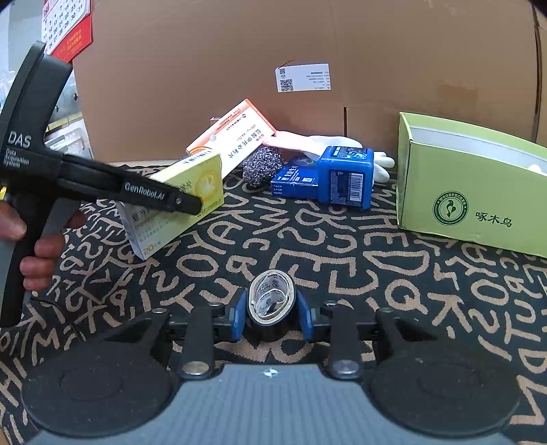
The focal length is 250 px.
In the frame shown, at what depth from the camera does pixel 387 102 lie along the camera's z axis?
0.299 m

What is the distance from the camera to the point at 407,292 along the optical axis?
0.162 meters

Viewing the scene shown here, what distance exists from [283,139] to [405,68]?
8.13 inches

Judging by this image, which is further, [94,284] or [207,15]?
[207,15]

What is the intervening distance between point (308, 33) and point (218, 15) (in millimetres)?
149

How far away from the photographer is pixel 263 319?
0.394 feet

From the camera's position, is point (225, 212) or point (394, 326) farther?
point (225, 212)

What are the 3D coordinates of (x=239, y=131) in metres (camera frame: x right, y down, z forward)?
(-0.042, -0.135, 0.332)

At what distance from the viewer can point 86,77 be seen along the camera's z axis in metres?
0.435

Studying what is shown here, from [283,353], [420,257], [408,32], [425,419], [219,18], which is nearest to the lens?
[425,419]

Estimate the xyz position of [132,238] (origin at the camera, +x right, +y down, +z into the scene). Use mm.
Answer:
(-123, 8, 204)

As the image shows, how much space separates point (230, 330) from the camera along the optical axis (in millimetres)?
89

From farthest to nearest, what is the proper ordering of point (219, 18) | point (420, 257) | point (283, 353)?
point (219, 18)
point (420, 257)
point (283, 353)

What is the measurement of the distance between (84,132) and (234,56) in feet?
1.923

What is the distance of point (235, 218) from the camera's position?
26.4cm

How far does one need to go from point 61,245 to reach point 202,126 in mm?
348

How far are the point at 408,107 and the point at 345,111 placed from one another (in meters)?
0.095

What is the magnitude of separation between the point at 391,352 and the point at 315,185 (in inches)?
8.95

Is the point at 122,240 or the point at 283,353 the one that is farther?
the point at 122,240

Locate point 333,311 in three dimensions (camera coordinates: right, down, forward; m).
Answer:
(0.024, 0.031, 0.093)

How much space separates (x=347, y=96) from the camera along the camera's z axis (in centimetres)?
31.5

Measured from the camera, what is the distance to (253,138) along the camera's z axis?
0.338 metres

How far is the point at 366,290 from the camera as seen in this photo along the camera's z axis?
6.67 inches
